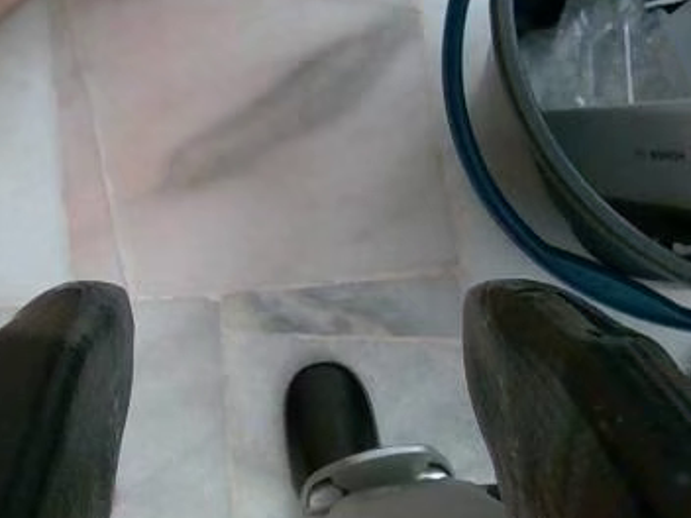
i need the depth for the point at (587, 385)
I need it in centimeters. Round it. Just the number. 7
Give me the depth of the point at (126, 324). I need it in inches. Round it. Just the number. 4
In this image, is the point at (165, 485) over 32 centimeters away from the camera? yes
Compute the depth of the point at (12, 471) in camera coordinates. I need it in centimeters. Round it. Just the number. 6
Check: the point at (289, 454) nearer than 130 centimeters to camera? yes
